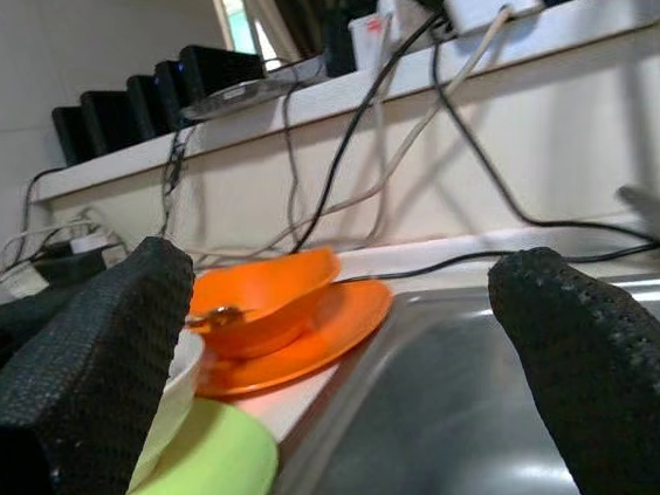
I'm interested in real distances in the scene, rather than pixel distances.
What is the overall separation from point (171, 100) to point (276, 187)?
0.763ft

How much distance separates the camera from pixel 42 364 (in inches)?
2.36

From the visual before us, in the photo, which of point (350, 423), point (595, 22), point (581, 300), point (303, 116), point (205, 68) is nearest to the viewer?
point (581, 300)

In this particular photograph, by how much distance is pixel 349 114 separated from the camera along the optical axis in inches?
20.74

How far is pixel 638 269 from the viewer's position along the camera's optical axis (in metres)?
0.409

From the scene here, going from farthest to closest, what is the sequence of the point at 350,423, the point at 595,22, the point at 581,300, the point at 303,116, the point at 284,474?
the point at 303,116 > the point at 595,22 > the point at 350,423 > the point at 284,474 > the point at 581,300

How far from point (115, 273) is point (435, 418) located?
1.199ft

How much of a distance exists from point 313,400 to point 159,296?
277mm

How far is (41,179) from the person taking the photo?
0.773 m

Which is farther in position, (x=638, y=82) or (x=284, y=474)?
(x=638, y=82)

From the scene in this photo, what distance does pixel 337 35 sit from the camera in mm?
551

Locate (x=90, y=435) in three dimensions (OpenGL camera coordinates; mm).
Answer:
(-31, -25, -61)

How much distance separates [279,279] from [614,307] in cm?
44.8

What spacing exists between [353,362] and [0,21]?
840mm

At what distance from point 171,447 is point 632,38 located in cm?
49.4

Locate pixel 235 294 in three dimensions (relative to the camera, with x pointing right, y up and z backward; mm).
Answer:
(-103, -50, -508)

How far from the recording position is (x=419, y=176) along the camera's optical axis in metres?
0.518

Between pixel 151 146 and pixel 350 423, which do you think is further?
pixel 151 146

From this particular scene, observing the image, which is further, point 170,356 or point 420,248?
point 420,248

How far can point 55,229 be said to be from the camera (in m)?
0.725

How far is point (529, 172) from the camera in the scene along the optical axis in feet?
1.552

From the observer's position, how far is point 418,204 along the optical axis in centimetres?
52.9

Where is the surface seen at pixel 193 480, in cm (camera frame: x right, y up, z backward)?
(-7.9, -13.5, -27.3)
